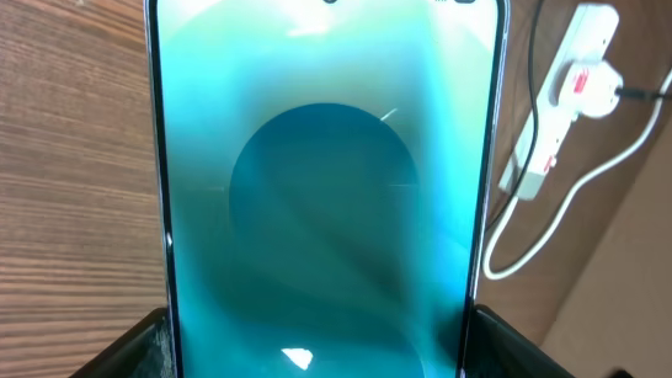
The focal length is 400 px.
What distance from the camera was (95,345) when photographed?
0.804 ft

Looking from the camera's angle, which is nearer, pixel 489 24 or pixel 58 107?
pixel 489 24

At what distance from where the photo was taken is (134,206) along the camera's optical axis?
0.226 meters

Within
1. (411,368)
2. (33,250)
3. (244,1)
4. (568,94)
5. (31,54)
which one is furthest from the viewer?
(568,94)

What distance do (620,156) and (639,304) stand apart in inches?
11.06

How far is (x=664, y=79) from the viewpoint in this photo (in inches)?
24.24

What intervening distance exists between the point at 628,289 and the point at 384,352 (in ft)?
2.630

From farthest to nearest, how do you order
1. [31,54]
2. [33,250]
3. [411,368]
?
[33,250], [31,54], [411,368]

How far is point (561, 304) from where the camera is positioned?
76.1 centimetres

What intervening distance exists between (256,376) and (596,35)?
1.514 ft

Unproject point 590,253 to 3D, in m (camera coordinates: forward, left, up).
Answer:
(0.742, -0.465, -0.117)

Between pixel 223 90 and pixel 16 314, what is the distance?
219 millimetres

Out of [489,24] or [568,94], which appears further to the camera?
[568,94]

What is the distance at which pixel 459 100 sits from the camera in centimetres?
8.6

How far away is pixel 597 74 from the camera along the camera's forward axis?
37.8 cm

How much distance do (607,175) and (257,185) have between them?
2.321 ft

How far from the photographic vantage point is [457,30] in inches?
3.24

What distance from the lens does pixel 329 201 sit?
0.089 m

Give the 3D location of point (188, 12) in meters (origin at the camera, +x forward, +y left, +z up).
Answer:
(0.078, 0.029, 0.035)

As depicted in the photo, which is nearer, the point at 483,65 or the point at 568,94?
the point at 483,65

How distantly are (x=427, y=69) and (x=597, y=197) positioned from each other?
69.3 cm

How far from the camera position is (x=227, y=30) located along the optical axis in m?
0.080

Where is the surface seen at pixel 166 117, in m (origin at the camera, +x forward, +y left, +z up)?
(0.082, 0.035, 0.015)
